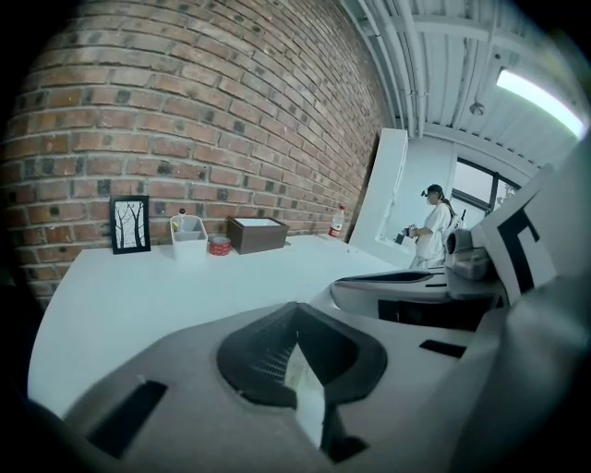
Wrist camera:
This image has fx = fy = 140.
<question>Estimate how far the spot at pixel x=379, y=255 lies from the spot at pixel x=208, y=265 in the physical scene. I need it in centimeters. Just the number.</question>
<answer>140.1</answer>
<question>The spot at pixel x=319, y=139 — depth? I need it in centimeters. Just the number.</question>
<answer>64.4</answer>
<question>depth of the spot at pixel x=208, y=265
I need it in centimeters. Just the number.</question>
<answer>32.6</answer>
